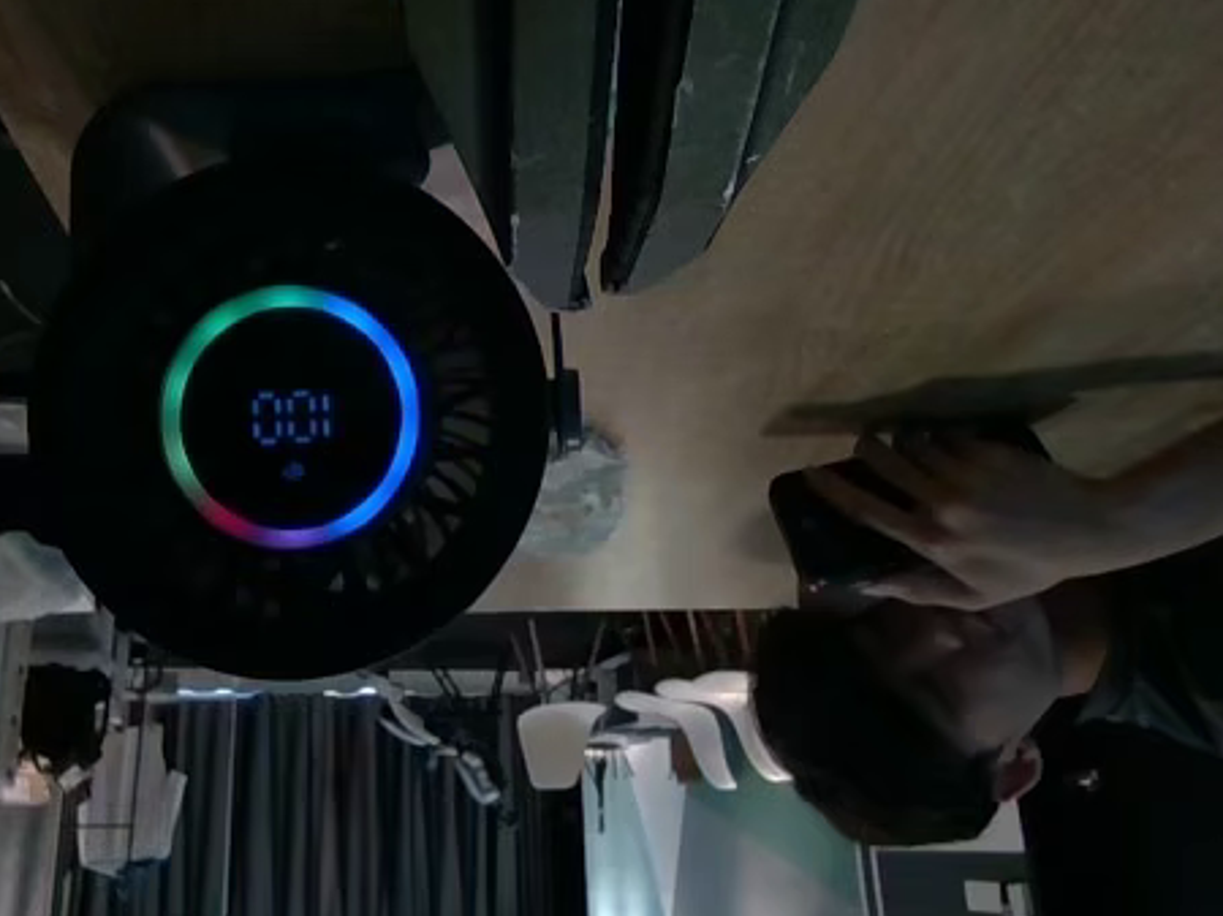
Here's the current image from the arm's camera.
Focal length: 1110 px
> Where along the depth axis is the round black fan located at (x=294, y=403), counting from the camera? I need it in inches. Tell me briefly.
The round black fan located at (x=294, y=403) sits 10.7in from the camera.
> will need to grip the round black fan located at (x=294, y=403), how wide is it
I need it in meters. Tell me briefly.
Side to side, the width of the round black fan located at (x=294, y=403) is about 0.123m.
